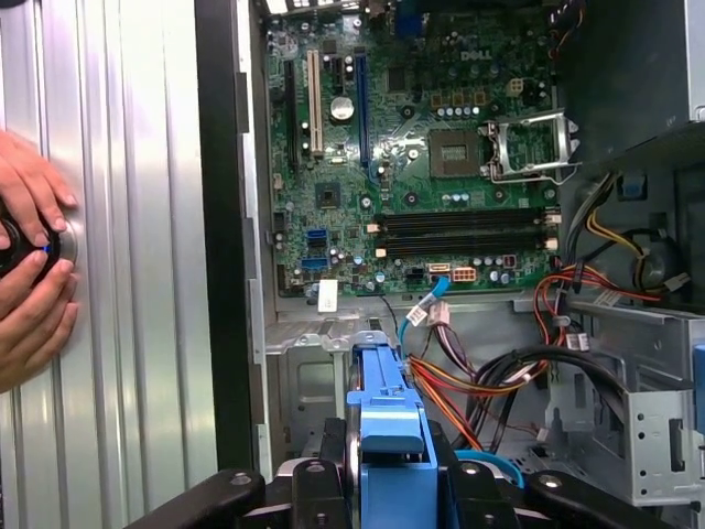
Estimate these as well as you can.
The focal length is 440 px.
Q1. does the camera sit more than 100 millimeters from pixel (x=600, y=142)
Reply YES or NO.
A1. YES

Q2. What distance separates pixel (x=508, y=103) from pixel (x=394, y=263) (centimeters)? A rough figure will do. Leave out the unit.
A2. 17

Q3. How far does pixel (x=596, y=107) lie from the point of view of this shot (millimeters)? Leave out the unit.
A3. 322

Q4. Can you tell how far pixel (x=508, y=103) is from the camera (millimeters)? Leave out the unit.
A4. 375

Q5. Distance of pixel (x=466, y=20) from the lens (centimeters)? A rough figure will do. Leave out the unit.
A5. 37

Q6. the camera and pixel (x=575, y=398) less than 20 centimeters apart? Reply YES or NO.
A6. NO

